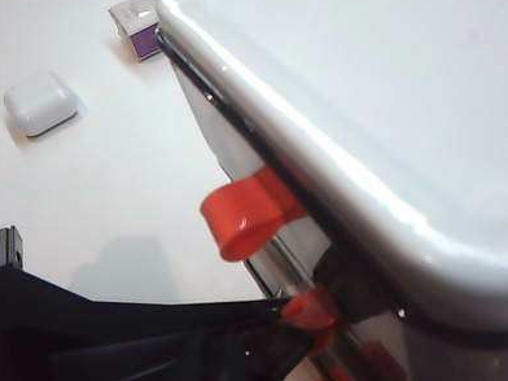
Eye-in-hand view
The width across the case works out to 46 millimeters.
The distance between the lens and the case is 403 millimeters.
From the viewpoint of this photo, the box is 439 millimeters away.
